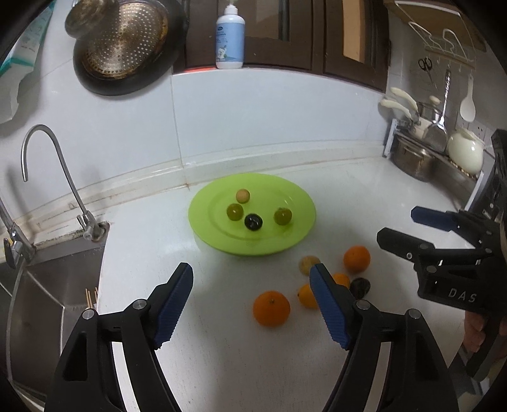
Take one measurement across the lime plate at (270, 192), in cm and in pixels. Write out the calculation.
True span ≈ 21.6 cm
Edges: (188, 214), (315, 214)
Span in pixels = 315 - 188 = 127 px
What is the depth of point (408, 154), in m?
0.488
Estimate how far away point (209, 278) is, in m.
0.247
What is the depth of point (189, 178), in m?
0.419
